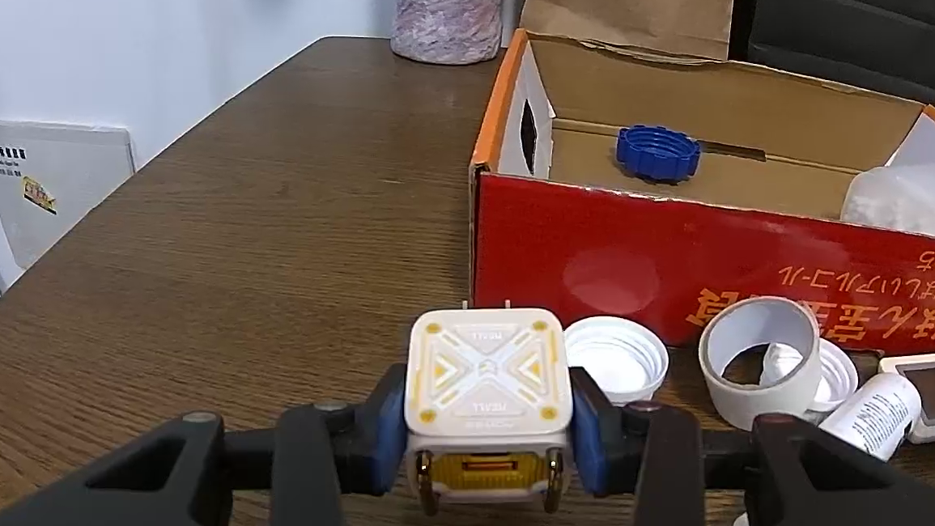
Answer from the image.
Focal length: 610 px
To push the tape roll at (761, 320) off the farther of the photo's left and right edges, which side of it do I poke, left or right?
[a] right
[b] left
[a]
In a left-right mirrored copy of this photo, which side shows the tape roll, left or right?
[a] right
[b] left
[b]
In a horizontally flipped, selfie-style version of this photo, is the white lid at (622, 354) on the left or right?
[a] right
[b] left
[b]
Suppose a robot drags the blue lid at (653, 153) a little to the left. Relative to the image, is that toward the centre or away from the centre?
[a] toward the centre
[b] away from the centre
[a]
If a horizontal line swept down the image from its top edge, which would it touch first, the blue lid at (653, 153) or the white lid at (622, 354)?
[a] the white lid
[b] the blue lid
[b]
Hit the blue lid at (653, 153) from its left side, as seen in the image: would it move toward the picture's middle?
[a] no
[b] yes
[a]
